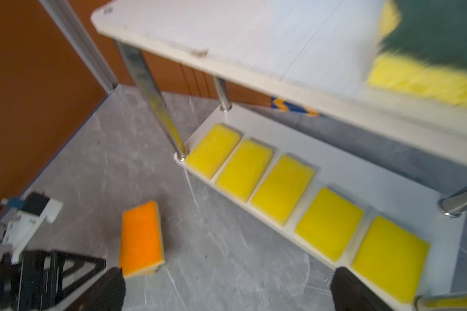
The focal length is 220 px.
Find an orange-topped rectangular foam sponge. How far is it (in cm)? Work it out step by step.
Position in the image: (142, 255)
Edge pixels: (120, 241), (161, 236)
Size in the image = sqrt((161 - 120)^2 + (241 - 236)^2) = 41 px
Actual size ≈ 7.9 cm
Distance = focal length * actual size / size in the image = 220 * 7.9 / 41 = 42.4 cm
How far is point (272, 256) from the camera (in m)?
0.410
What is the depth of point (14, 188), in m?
0.595
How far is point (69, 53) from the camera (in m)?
0.672
